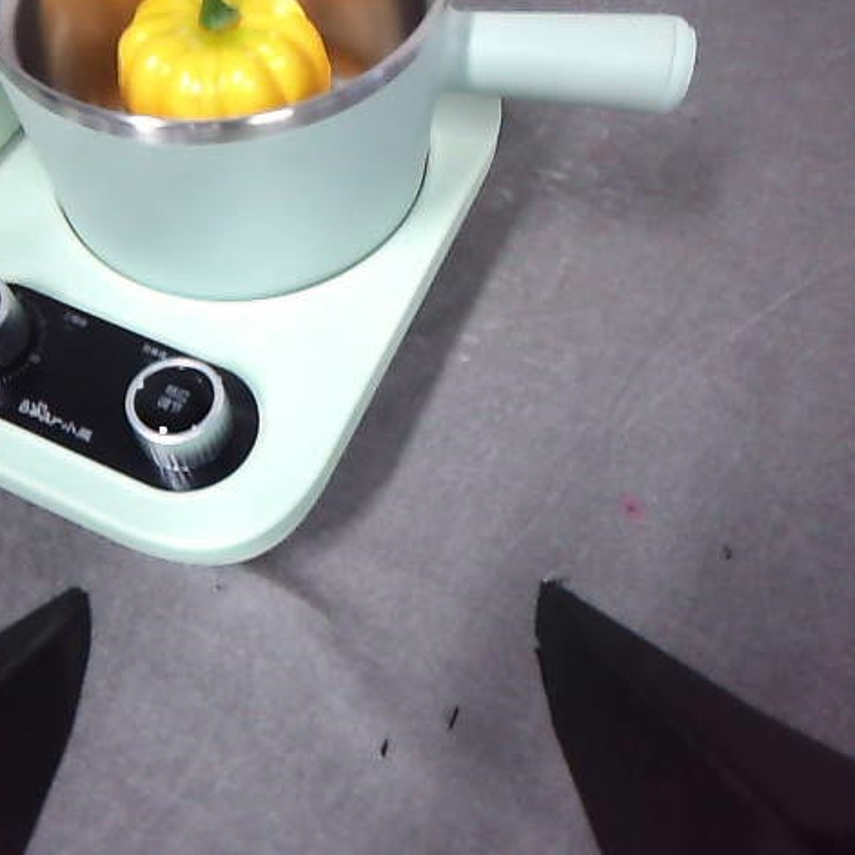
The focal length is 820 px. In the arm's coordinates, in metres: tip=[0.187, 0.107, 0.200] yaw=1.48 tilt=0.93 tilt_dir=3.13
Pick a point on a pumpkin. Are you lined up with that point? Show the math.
Pumpkin: at (220, 46)
Going straight down, the gripper lands at: (363, 785)
Offset right in the picture ≈ -0.041 m
Offset up in the picture ≈ 0.233 m
Picture right, in the arm's axes = (cos(yaw), sin(yaw)) = (cos(1.48), sin(1.48)) = (0.091, 0.996)
Picture up, in the arm's axes = (-sin(yaw), cos(yaw)) = (-0.996, 0.091)
Move = offset right × picture right + offset up × picture up = -0.041 × (0.091, 0.996) + 0.233 × (-0.996, 0.091) = (-0.236, -0.020) m
Goal = tip + move = (0.187, 0.107) + (-0.236, -0.020) = (-0.049, 0.087) m
Length of the move = √((-0.236)² + (-0.020)²) = 0.237 m
Lined up (within 0.02 m)? 0.237 ≥ 0.02, so no
